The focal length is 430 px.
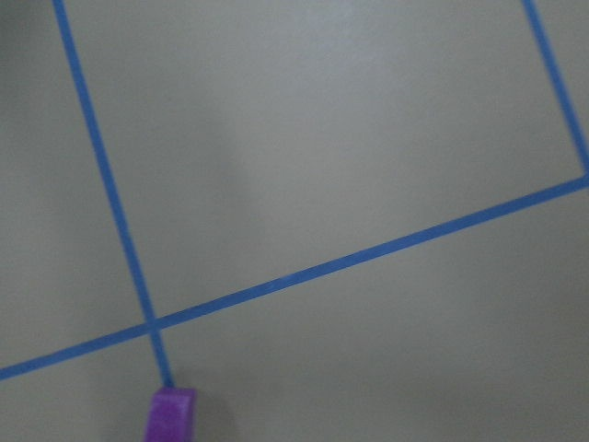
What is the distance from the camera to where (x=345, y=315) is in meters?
0.357

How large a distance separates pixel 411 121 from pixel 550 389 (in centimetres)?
24.8

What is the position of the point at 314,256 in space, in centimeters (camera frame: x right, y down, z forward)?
(1.6, 3.1, 36.2)

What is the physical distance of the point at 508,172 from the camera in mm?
357

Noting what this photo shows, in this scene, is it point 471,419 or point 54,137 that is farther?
point 54,137

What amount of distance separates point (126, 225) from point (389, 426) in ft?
0.920

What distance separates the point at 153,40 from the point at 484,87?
11.56 inches

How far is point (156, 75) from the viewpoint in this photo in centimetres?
38.0

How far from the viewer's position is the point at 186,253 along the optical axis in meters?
0.368

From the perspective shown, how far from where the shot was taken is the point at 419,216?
35.9cm

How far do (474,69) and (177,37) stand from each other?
0.859ft

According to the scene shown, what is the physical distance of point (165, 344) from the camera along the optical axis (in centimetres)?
36.4

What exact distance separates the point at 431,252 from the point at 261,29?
0.244m

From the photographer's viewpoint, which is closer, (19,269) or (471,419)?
(471,419)

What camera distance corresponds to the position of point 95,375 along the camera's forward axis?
1.197 ft

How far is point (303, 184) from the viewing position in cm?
36.6

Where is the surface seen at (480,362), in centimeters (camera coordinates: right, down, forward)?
(15.2, 11.7, 34.8)

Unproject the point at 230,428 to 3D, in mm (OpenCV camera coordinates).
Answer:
(-54, 175, 356)

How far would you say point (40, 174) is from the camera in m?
0.380

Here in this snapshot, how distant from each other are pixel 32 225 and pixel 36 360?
4.65 inches
